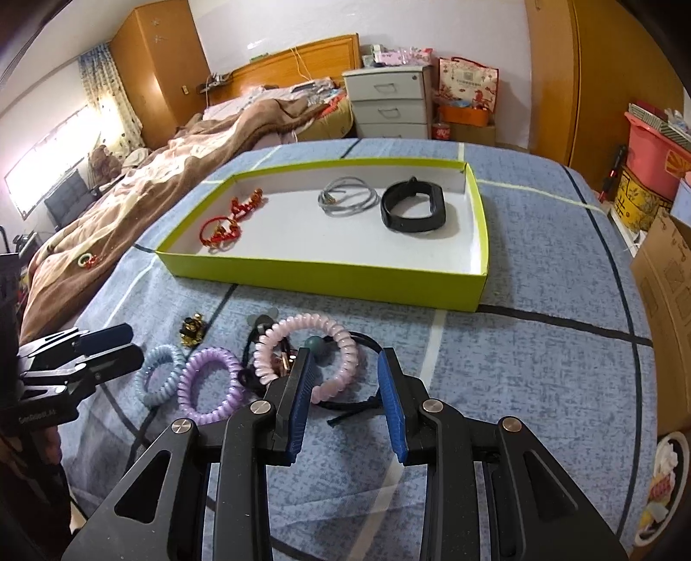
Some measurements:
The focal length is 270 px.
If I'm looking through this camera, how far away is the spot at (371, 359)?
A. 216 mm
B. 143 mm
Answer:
B
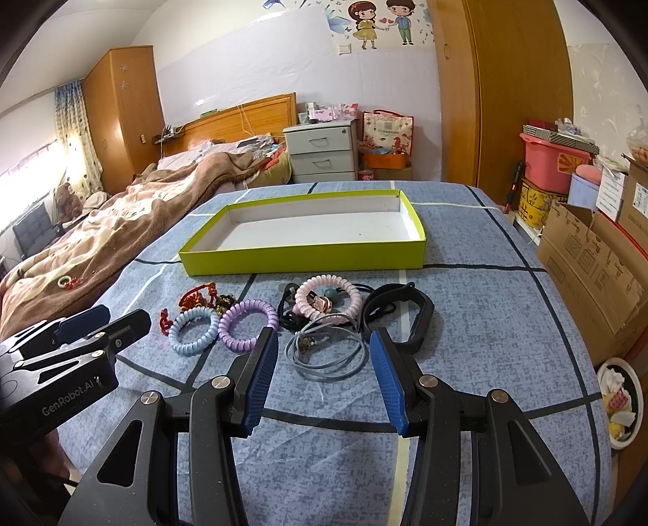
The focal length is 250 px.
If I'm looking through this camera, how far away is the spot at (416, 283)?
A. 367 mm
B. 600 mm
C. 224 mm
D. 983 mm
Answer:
C
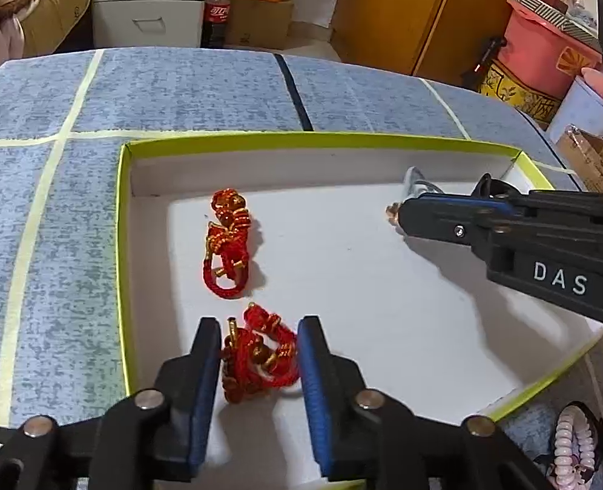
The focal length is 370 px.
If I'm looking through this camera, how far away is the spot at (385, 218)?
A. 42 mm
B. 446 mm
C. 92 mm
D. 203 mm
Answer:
D
